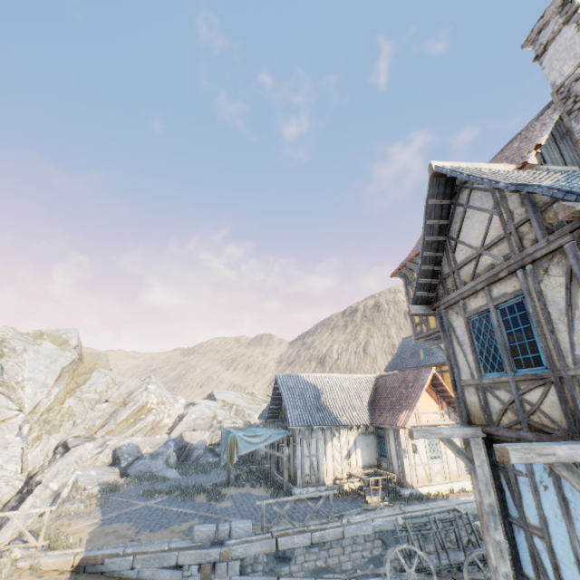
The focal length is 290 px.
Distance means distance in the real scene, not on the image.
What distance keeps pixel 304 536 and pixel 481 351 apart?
9.98 m

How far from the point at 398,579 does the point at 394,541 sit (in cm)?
488

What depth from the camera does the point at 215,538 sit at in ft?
34.3

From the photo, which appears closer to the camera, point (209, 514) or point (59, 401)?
point (209, 514)

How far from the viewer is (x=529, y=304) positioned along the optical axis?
5039 mm

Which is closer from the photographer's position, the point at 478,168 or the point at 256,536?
the point at 478,168

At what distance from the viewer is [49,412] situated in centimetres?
2448

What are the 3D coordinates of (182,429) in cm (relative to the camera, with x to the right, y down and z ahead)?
(-1008, 1306, 2722)

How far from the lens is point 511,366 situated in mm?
5453

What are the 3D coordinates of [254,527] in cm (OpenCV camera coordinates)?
(-144, 955, 1164)

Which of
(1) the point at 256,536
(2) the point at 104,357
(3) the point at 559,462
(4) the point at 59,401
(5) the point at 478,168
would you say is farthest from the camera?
(2) the point at 104,357

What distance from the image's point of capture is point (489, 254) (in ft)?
19.7

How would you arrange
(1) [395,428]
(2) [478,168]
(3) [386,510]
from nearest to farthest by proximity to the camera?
(2) [478,168]
(3) [386,510]
(1) [395,428]

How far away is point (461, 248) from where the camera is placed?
273 inches

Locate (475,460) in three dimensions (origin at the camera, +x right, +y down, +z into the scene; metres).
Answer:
(3.80, 3.50, 5.95)

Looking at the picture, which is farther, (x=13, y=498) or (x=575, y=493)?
(x=13, y=498)

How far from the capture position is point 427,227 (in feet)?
24.4

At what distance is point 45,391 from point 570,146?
1398 inches

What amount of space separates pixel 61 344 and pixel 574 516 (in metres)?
37.6

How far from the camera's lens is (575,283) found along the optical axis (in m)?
4.32

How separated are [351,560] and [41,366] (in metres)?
28.9

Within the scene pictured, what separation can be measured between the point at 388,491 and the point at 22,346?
31760mm

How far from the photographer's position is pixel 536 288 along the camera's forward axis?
194 inches
